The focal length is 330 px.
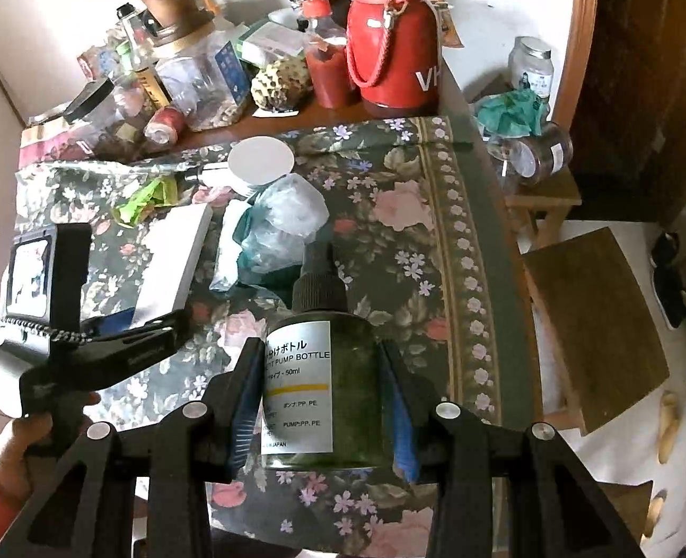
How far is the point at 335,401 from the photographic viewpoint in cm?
9.1

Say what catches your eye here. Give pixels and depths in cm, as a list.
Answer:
- white label (321, 384): 9.3 cm

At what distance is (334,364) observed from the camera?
3.82 inches

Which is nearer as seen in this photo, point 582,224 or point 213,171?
point 213,171

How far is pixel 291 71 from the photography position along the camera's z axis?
353 millimetres

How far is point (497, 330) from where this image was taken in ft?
0.718

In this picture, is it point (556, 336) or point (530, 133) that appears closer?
point (556, 336)

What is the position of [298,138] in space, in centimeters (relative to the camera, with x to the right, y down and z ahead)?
(-4.9, -15.8, 34.2)

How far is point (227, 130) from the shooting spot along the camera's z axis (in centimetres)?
40.0

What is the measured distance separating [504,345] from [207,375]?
229 mm

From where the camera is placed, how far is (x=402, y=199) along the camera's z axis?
0.944ft

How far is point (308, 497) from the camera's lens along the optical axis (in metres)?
0.186

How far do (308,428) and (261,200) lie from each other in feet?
0.593

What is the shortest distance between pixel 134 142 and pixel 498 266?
0.499 metres

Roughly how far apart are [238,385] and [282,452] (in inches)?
0.99

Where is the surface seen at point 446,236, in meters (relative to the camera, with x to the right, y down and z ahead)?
(0.087, -0.035, 0.263)

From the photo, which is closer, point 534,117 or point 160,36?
point 160,36

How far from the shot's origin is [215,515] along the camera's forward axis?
0.605 feet
